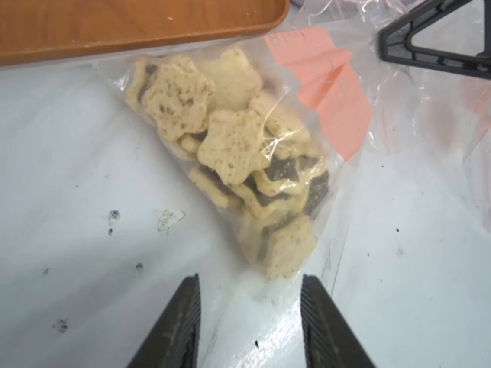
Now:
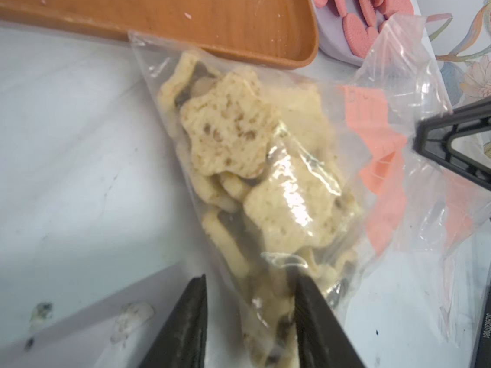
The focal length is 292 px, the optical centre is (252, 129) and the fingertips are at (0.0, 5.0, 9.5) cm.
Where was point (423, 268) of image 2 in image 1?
[455, 175]
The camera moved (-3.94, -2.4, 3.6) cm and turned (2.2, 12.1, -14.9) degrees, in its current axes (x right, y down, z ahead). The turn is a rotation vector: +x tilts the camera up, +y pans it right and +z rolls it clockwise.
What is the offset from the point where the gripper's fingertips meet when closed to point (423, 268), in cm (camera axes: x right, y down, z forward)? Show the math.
Same point in image 1: (455, 175)
Lens distortion: small
Corrected for the turn = (455, 175) rotated by (-2.2, -12.1, 14.9) degrees = (359, 219)
Shift in x = 359 - 423 = -64 px
Pixels from centre = 359 - 252 = 107 px
Depth = (focal length · move right - pixels from centre · move ahead) / shift = (292 · (-3.94) - 107 · 3.6) / (-64) = (-1150.48 - 385.2) / (-64) = -1535.68 / (-64) = 24.0 cm
Right of the camera ≈ 14.0 cm
Down from the camera ≈ 10.8 cm
Offset = (right, down, depth) - fingertips = (14.0, 10.8, 24.0) - (0.0, 5.0, 9.5) = (14.0, 5.8, 14.5) cm
Between the fingers? no
